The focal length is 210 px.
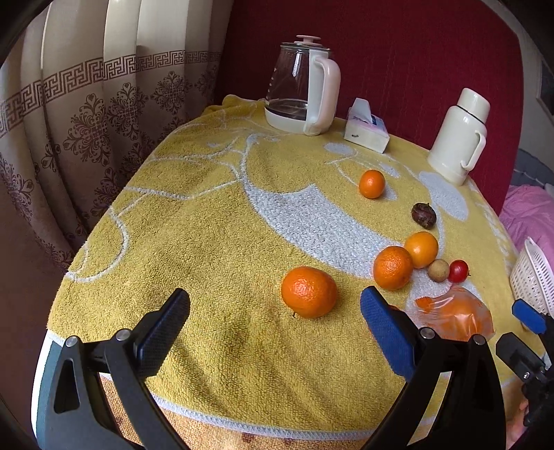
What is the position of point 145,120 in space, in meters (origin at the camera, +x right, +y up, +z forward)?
(-0.399, 0.334, 0.512)

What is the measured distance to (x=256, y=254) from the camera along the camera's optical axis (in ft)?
0.61

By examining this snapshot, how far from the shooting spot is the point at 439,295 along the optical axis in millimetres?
169

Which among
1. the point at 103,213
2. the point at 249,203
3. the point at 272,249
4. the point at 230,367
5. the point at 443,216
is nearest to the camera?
the point at 230,367

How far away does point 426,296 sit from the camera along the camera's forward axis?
0.16 m

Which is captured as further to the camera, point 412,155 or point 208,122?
point 412,155

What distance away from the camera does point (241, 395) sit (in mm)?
102

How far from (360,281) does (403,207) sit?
16.1cm

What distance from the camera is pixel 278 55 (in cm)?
71.6

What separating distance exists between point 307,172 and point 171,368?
271 mm

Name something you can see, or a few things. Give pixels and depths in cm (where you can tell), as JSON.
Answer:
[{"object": "small tan round fruit", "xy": [438, 270], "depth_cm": 17.1}, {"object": "red cherry tomato", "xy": [458, 270]}, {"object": "dark brown wrinkled fruit", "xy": [424, 216], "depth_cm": 23.2}, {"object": "small tangerine", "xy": [372, 183], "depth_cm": 24.9}, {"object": "yellow-and-white terry towel", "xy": [193, 242], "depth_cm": 18.1}, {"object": "large dimpled orange", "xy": [309, 291], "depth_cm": 13.0}]

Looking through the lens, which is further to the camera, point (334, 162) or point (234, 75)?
point (234, 75)

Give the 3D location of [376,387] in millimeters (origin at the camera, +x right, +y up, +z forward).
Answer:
(73, -115, 108)

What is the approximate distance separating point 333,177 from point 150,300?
0.871 feet

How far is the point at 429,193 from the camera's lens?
30.3 cm

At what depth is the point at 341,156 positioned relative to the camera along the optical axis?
0.32 metres

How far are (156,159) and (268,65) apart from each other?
819 millimetres

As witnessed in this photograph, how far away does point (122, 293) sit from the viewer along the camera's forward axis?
0.13m
